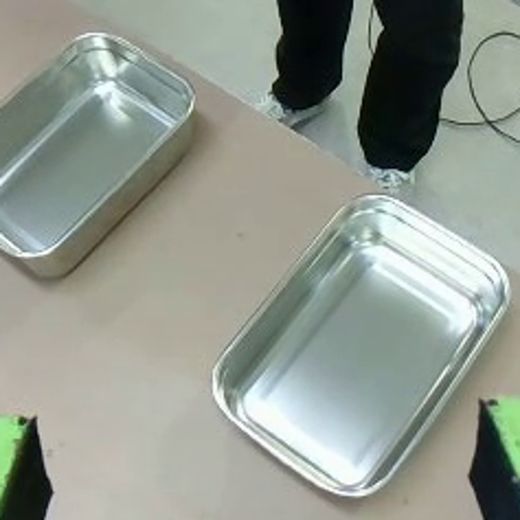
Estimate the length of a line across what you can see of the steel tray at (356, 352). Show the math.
Physical size: about 13.3 cm
Edges: (284, 283), (444, 403)
Apparent size = sqrt((444 - 284)^2 + (403 - 283)^2) = 200 px
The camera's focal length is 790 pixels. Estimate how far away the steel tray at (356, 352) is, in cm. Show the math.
Distance = focal length * physical size / apparent size = 790 * 13.3 / 200 = 52.5 cm
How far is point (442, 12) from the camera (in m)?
1.153
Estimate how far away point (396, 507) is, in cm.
48.3
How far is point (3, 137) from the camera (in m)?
0.616
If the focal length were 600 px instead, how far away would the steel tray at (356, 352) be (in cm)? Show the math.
Distance = focal length * physical size / apparent size = 600 * 13.3 / 200 = 39.9 cm
